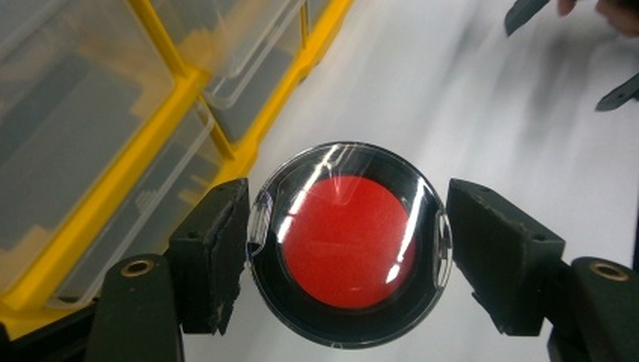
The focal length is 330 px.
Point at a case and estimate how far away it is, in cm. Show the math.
Position in the image: (347, 243)
Edges: (247, 245), (451, 245)
Apparent size = 451 - 247 = 204 px
Actual size ≈ 5.1 cm
Distance from the camera = focal length · actual size / apparent size = 330 · 5.1 / 204 = 8.2 cm
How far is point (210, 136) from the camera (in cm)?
21.2
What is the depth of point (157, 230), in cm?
19.8
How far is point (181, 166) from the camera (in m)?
0.18
